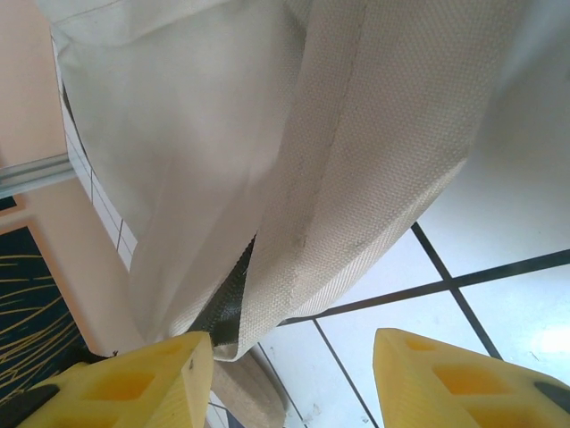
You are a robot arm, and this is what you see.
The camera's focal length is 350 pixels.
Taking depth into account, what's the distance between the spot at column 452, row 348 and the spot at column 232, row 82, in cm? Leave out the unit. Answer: 12.9
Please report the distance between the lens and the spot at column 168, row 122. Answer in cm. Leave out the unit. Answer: 20.9
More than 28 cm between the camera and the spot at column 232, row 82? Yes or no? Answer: no
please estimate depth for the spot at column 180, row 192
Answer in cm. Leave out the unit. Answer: 20.6
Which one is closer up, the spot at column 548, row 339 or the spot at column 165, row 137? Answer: spot at column 548, row 339
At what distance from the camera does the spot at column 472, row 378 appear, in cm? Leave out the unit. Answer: 7.0
